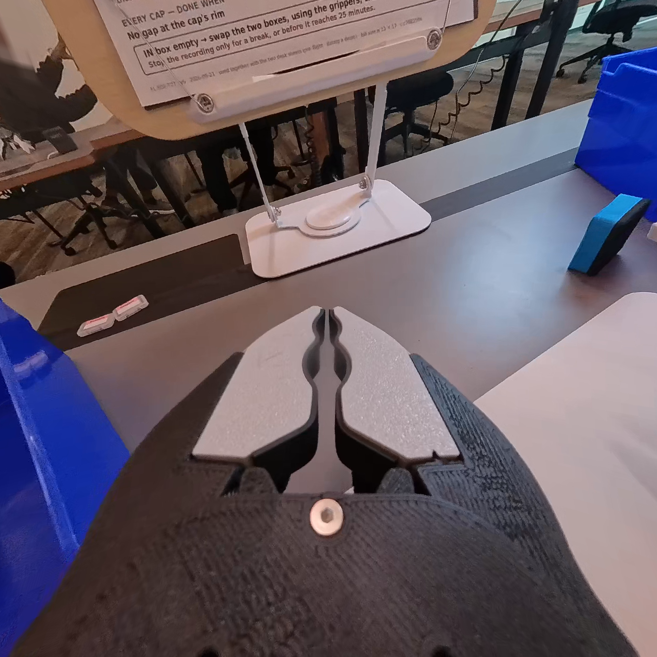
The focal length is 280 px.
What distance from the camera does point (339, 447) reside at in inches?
3.00

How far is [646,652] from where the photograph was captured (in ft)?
0.369

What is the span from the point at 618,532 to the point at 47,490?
25.8cm

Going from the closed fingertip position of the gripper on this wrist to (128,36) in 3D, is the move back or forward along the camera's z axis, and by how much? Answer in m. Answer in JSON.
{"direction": "forward", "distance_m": 0.050}

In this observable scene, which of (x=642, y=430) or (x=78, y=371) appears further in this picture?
(x=78, y=371)

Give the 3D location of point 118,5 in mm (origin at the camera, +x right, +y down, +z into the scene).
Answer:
(-142, -219, 187)

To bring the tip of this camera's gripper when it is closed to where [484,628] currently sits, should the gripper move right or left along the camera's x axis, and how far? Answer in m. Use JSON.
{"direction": "right", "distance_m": 0.022}

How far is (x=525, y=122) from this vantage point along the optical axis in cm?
48.6

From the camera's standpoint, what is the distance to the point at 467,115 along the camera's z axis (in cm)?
269.6

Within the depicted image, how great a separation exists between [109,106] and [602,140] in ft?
1.623

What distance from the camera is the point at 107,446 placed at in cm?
18.3

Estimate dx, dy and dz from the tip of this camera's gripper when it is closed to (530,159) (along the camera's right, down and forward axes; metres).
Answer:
(0.293, -0.236, 0.254)

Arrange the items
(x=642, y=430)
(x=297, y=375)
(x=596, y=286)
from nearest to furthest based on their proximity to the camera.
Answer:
(x=297, y=375), (x=642, y=430), (x=596, y=286)

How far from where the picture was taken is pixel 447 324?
236mm

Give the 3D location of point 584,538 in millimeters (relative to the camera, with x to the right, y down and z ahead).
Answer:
(127, 105, 137)

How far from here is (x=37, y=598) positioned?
157mm

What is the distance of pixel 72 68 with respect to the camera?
156.2 centimetres

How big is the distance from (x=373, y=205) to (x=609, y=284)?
0.869 feet

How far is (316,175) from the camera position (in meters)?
1.524

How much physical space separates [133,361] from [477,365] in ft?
1.018

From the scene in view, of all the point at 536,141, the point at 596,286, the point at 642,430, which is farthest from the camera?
the point at 536,141

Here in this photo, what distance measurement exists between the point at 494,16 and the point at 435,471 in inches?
88.10

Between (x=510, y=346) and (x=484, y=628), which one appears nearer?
(x=484, y=628)

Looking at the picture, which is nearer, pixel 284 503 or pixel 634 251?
pixel 284 503

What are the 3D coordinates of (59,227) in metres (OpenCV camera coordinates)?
(-2.556, -0.956, 2.615)

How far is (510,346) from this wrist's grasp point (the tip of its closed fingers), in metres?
0.158
